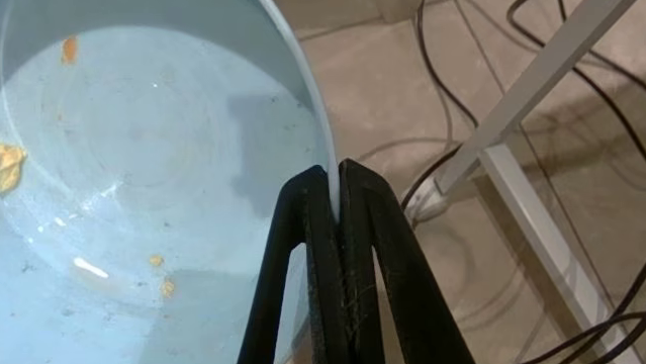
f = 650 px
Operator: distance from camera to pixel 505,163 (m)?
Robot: From the viewpoint of this photo, pixel 505,163 is 0.624 m away.
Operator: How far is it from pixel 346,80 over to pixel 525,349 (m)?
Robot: The real-world distance between pixel 346,80 and pixel 525,349 is approximately 0.374 m.
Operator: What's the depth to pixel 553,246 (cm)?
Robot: Along the camera's viewing axis, pixel 553,246 is 60.4 cm out.
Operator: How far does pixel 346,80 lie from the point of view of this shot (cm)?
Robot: Pixel 346,80 lies at roughly 81.1 cm from the camera.
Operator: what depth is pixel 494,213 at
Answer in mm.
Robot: From the viewpoint of this photo, pixel 494,213 is 768 mm away.
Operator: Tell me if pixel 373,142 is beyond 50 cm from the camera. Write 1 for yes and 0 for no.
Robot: 1
